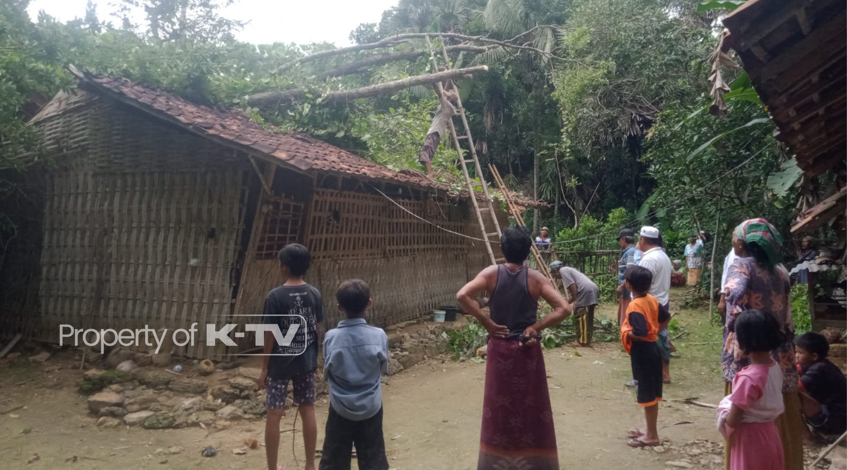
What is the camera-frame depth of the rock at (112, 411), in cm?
509.8
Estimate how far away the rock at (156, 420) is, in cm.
491.8
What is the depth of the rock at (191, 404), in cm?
513.7
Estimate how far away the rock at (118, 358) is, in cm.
622.3
